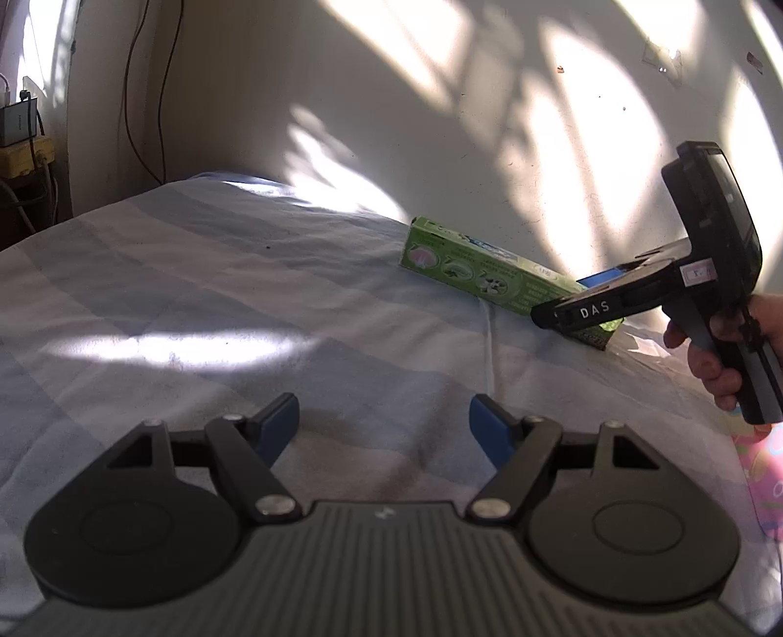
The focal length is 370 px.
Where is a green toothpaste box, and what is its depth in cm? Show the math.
Pixel: (444, 255)
Edge pixels: (481, 298), (501, 249)
Span in pixels = sqrt((501 - 481)^2 + (298 - 249)^2) = 53 px
True span ≈ 4.4 cm
Distance = focal length * true span / span in pixels = 370 * 4.4 / 53 = 30.7 cm
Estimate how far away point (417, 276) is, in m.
0.298
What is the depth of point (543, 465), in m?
0.074
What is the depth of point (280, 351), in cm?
18.8
